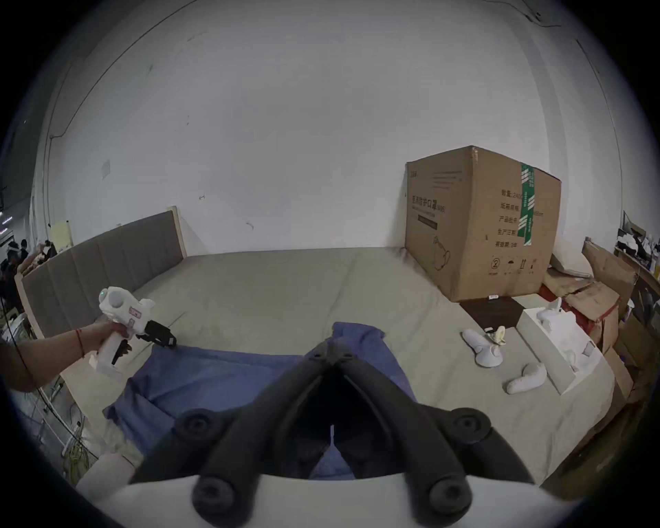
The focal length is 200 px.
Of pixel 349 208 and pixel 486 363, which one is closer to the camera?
pixel 486 363

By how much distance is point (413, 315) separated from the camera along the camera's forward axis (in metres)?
0.521

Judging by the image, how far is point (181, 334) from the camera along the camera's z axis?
44.7cm

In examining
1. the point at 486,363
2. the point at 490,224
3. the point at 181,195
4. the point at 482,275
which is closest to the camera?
the point at 486,363

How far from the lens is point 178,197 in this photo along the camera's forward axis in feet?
3.423

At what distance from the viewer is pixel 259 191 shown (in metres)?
1.040

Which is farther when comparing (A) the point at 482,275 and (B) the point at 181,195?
(B) the point at 181,195

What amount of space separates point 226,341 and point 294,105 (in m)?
1.158

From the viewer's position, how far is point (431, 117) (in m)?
0.819

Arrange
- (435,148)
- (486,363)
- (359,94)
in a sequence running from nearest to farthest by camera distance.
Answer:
(486,363) < (359,94) < (435,148)

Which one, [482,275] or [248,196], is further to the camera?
[248,196]

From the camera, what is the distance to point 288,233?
1132 millimetres

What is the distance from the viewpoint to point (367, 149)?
3.060ft

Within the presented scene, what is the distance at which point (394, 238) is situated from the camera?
1.119m

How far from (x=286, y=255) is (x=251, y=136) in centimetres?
73.3

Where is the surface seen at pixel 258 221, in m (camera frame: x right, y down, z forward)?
(-0.431, -0.260, 1.106)

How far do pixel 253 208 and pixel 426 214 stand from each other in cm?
94.1

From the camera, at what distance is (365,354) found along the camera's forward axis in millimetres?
385

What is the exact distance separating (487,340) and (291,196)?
1089 mm

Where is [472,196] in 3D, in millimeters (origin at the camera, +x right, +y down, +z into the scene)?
(405, -193, 435)

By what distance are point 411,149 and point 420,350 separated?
102.0 cm

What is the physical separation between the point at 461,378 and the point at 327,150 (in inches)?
43.68

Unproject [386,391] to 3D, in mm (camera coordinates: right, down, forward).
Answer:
(22, 50, 64)
